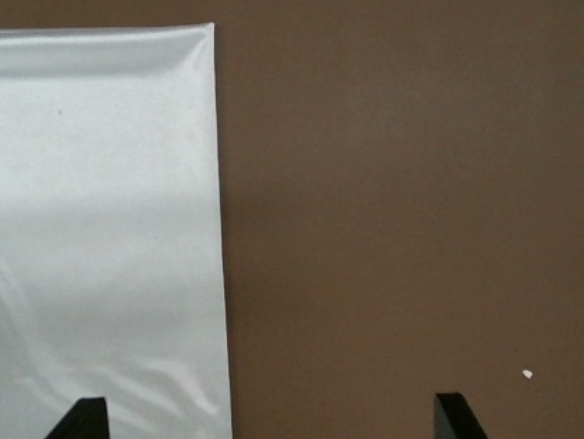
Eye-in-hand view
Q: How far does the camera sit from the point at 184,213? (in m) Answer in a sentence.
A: I'd say 0.540 m.
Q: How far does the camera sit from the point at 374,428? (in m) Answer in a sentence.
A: I'd say 0.565 m.
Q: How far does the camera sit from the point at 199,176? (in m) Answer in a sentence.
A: I'd say 0.536 m.
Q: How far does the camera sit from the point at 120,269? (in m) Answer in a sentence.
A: I'd say 0.547 m.
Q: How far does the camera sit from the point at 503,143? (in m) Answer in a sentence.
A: I'd say 0.533 m.
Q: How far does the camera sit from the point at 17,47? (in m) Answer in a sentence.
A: I'd say 0.522 m.
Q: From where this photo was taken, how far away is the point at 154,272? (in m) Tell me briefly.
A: 0.547 m.
